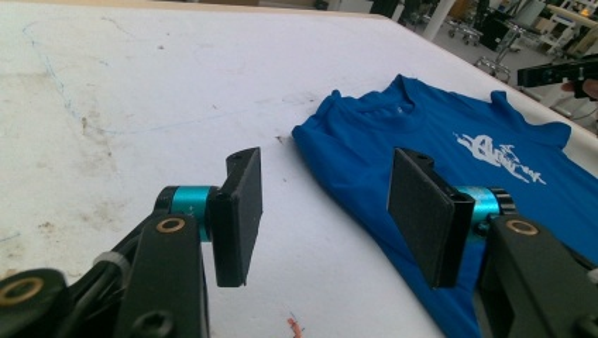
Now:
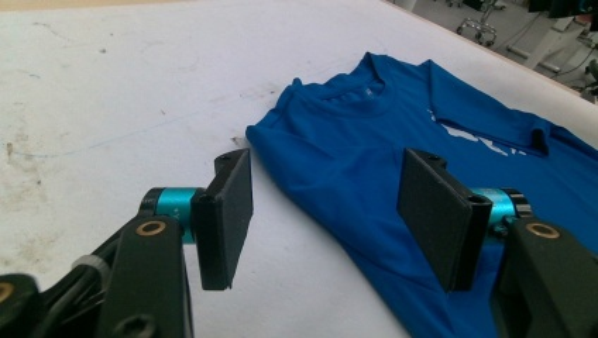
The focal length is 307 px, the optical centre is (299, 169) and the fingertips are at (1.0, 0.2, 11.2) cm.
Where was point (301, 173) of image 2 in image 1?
[343, 173]
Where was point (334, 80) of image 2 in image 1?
[368, 97]
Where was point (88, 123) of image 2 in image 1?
[149, 108]
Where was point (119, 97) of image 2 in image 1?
[176, 89]
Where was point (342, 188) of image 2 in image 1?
[379, 190]
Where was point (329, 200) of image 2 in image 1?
[368, 200]
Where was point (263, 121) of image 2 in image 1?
[305, 125]
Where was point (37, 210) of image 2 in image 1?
[109, 177]
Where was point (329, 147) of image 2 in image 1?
[365, 154]
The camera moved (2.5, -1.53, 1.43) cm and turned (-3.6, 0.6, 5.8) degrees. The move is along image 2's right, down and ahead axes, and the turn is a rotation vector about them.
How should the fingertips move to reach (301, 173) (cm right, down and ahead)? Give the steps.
Match in image 1: (343, 173)
Lens distortion: small
Corrected for the turn = (343, 173) rotated by (3.6, -0.6, -5.8) degrees = (339, 149)
Shift in x = 339 - 301 = 38 px
Pixels from centre = 339 - 299 = 40 px
Depth = (focal length * move right - pixels from centre * move ahead) / shift = (307 * 2.5 - 40 * 1.43) / 38 = (767.5 - 57.2) / 38 = 710.3 / 38 = 18.7 cm
Right of the camera = (x - centre x) * depth / focal length = (301 - 299) * 18.7 / 307 = 0.1 cm
Down from the camera = (y - centre y) * depth / focal length = (173 - 169) * 18.7 / 307 = 0.2 cm
Offset = (right, down, depth) - fingertips = (0.1, 0.2, 18.7) - (1.0, 0.2, 11.2) = (-0.9, 0.0, 7.5) cm
Between the fingers? no
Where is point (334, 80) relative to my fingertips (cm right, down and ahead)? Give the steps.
Match in image 1: (368, 97)
Lens distortion: small
Corrected for the turn = (368, 97) rotated by (3.6, -0.6, -5.8) degrees = (357, 70)
Shift in x = 357 - 334 = 23 px
Pixels from centre = 357 - 299 = 58 px
Depth = (focal length * move right - pixels from centre * move ahead) / shift = (307 * 2.5 - 58 * 1.43) / 23 = (767.5 - 82.94) / 23 = 684.56 / 23 = 29.8 cm
Right of the camera = (x - centre x) * depth / focal length = (334 - 299) * 29.8 / 307 = 3.4 cm
Down from the camera = (y - centre y) * depth / focal length = (80 - 169) * 29.8 / 307 = -8.6 cm
Offset = (right, down, depth) - fingertips = (3.4, -8.6, 29.8) - (1.0, 0.2, 11.2) = (2.4, -8.8, 18.6) cm
Between the fingers? no
